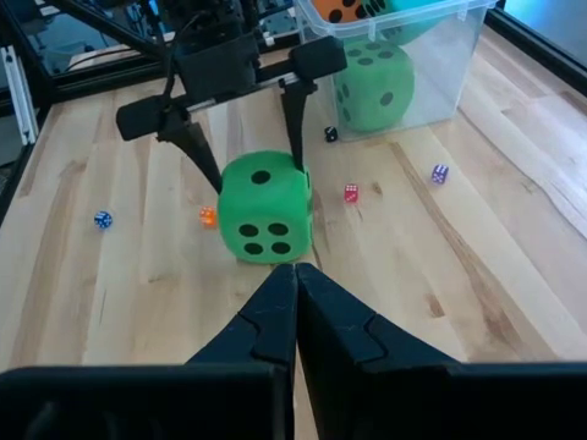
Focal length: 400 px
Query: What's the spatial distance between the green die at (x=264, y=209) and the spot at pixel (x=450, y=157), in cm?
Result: 23.9 cm.
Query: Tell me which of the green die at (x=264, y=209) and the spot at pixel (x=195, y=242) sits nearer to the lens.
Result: The green die at (x=264, y=209).
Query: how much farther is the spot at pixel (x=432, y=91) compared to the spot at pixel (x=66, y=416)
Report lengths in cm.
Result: 42.4 cm.
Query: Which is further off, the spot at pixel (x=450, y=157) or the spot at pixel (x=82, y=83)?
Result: The spot at pixel (x=82, y=83).
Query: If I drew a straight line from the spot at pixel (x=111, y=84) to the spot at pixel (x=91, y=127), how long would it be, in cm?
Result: 11.3 cm.
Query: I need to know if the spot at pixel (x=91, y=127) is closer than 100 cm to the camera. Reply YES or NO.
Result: YES.
